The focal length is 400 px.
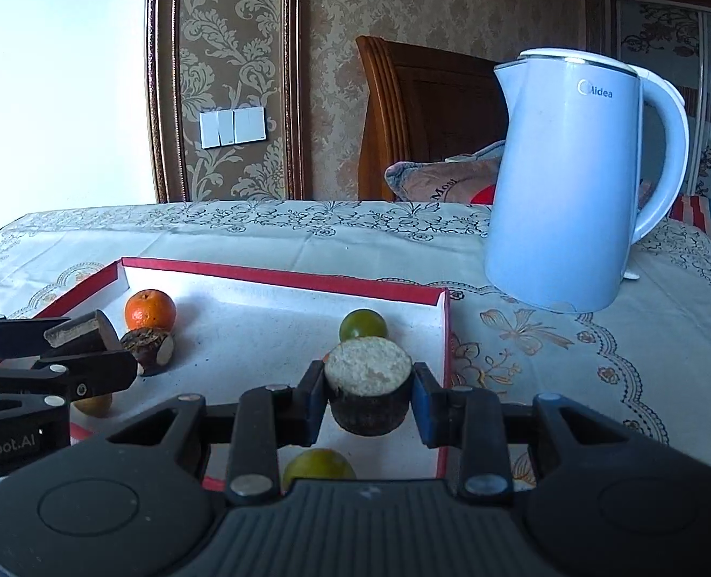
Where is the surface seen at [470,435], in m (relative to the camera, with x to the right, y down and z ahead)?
(0.023, 0.029, 0.074)

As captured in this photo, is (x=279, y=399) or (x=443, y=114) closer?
(x=279, y=399)

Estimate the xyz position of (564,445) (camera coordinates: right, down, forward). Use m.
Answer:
(0.039, 0.030, 0.065)

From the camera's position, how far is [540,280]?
1.102 ft

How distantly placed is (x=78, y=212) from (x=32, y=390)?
71.0 cm

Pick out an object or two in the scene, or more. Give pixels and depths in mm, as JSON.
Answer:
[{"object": "patterned tablecloth", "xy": [623, 362], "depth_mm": 258}, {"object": "pale blue kettle", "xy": [569, 185], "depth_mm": 297}, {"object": "shorter sugarcane stub", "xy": [369, 376], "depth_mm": 128}]

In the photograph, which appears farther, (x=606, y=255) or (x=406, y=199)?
(x=406, y=199)

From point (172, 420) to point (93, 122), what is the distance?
3.154ft

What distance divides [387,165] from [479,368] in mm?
985

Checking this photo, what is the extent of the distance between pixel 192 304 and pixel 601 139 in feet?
1.251

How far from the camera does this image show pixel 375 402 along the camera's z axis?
0.124m

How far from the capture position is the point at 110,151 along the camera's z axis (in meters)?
0.781

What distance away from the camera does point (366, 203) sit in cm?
60.8

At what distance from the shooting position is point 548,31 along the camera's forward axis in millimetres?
1700

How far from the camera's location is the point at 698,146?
2187mm

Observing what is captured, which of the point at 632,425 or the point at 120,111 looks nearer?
the point at 632,425

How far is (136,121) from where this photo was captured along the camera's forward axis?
30.56 inches

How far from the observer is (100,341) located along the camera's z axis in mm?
150
